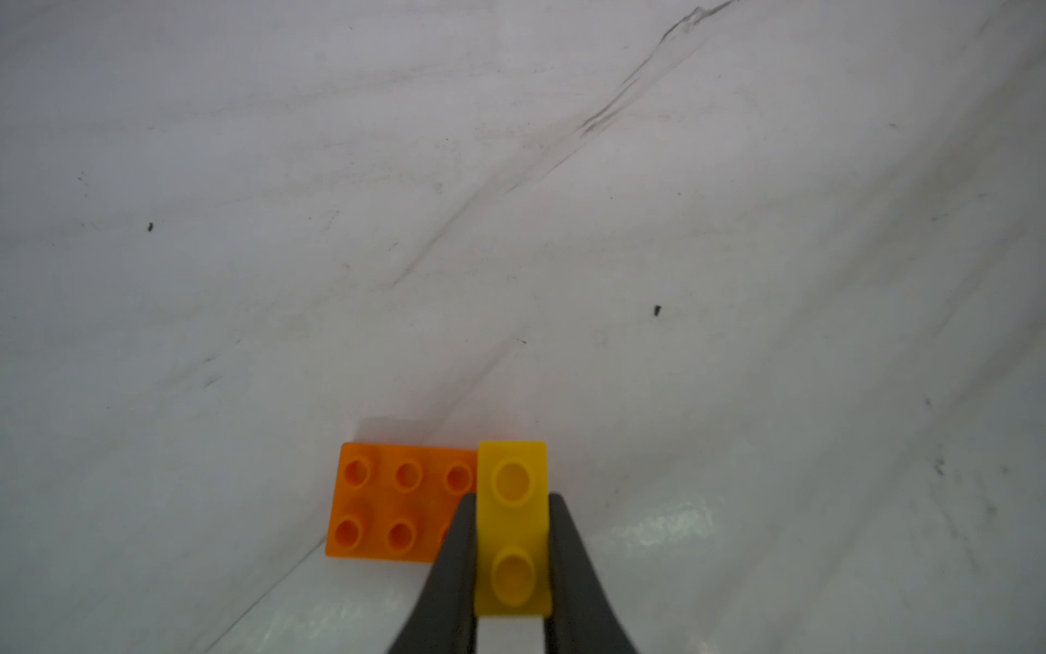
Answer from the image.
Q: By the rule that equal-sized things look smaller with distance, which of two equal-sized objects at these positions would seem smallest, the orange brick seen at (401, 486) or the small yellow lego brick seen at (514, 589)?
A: the orange brick
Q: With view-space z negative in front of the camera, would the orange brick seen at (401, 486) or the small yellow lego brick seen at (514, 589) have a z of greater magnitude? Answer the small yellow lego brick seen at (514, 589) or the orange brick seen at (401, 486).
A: the orange brick
